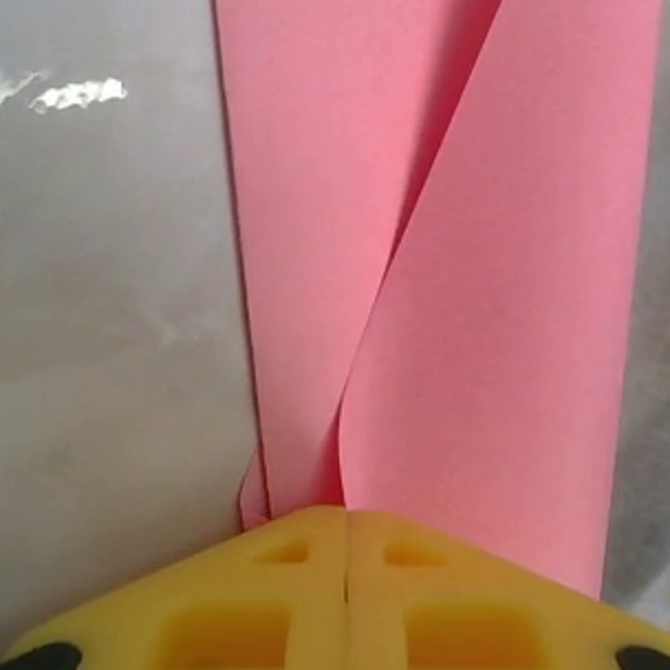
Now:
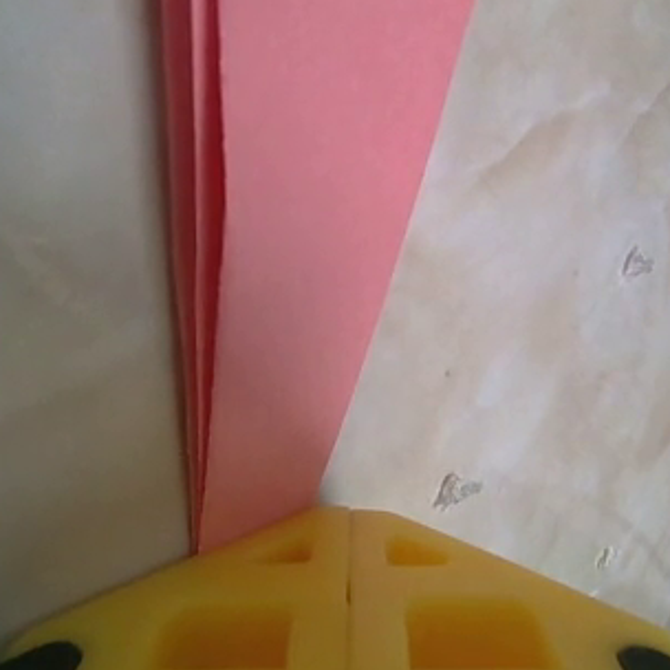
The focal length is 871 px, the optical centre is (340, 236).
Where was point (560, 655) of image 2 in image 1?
on the gripper
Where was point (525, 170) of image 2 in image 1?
hidden
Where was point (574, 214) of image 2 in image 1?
hidden
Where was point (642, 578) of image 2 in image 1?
out of view
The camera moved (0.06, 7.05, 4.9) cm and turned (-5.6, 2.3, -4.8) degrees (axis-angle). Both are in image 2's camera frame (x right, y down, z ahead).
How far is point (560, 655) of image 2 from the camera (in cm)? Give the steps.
In image 1: it moves with the camera, so can't triangulate
Depth by eye: about 6.3 cm
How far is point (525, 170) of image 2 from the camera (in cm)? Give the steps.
In image 1: hidden, so can't triangulate
Depth by eye: about 10.7 cm
